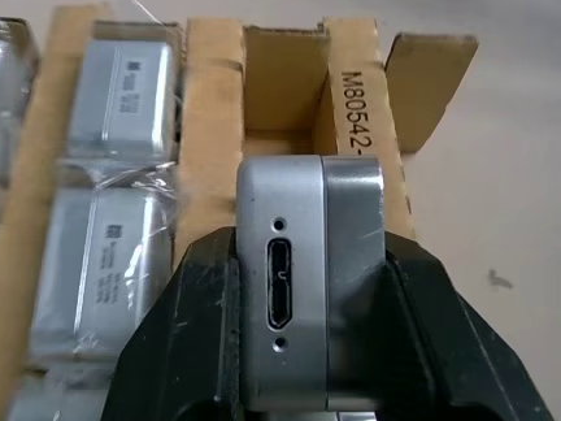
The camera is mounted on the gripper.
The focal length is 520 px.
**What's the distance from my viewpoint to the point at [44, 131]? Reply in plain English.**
In this image, the depth of the point at [44, 131] is roughly 13.1 centimeters.

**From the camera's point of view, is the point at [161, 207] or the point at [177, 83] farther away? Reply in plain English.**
Of the point at [177, 83] and the point at [161, 207], the one farther from the camera is the point at [177, 83].

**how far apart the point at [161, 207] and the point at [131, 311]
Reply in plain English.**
From the point at [161, 207] to the point at [131, 311] it is 2.6 centimeters.

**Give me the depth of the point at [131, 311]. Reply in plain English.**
The distance from the camera to the point at [131, 311] is 9.8 centimeters.

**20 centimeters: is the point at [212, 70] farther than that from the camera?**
No

